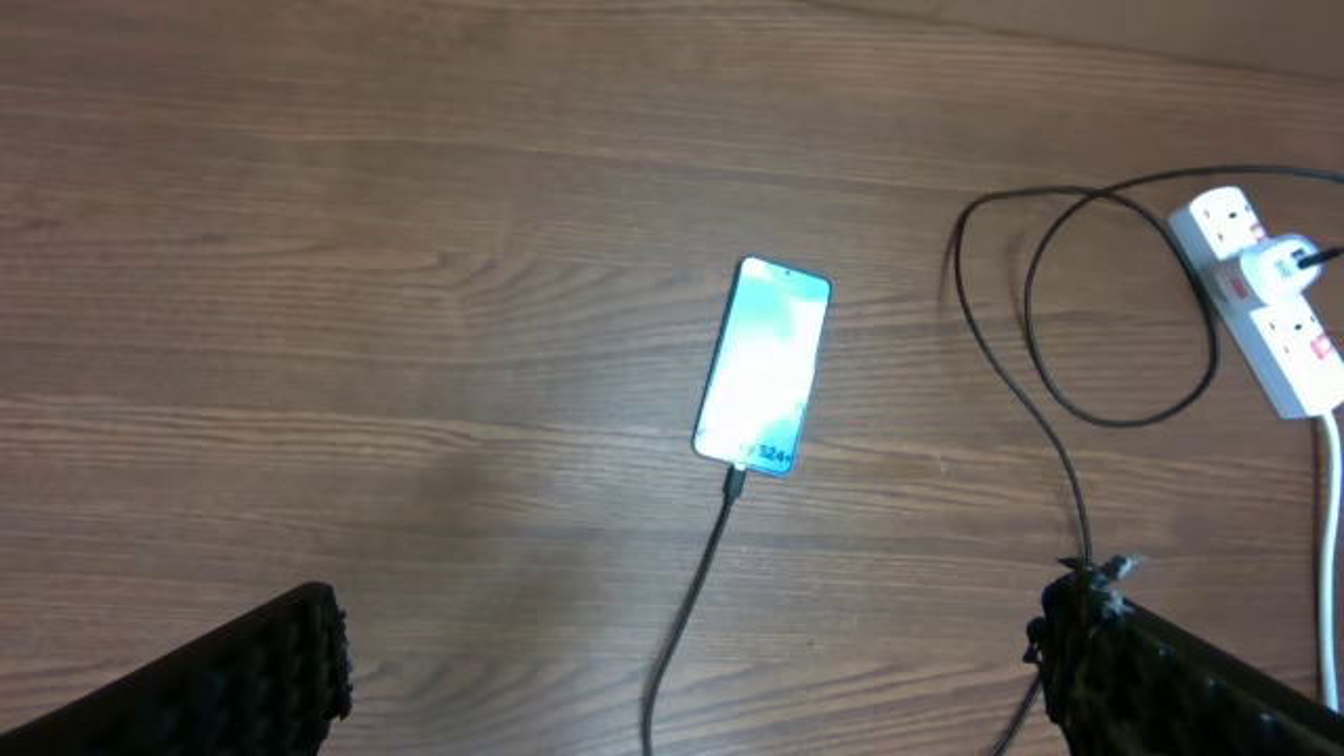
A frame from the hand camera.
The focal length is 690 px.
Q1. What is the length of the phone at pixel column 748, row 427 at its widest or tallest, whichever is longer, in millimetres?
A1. 156 mm.

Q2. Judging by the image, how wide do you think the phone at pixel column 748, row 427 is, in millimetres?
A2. 74 mm.

